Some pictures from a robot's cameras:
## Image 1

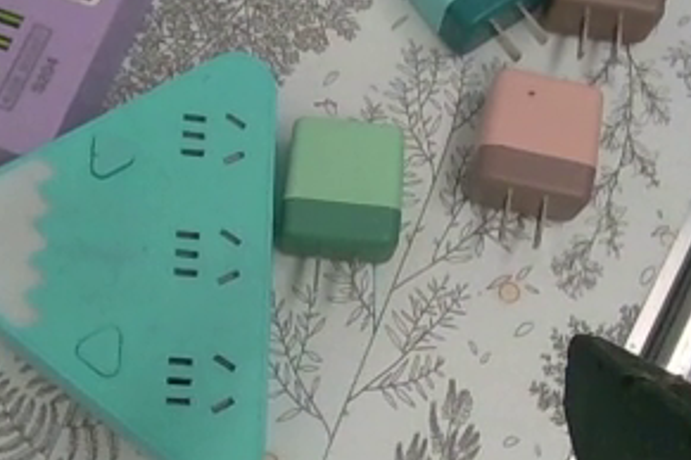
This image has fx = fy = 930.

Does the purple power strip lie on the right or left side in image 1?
left
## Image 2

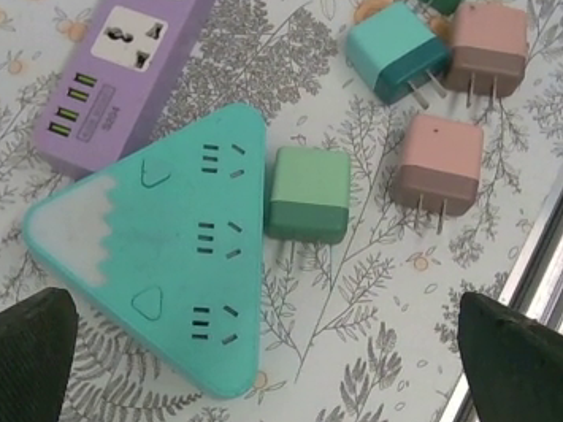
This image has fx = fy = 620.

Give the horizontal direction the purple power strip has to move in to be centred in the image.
right
